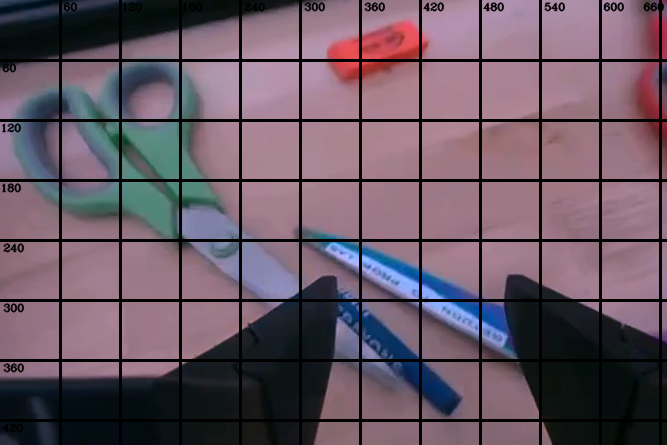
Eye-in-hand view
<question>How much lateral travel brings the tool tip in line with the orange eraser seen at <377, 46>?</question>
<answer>left by 15 mm</answer>
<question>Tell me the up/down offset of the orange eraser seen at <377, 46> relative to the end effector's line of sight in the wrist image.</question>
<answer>up by 71 mm</answer>
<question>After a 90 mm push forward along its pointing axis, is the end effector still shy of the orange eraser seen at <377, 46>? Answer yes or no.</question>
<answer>yes</answer>
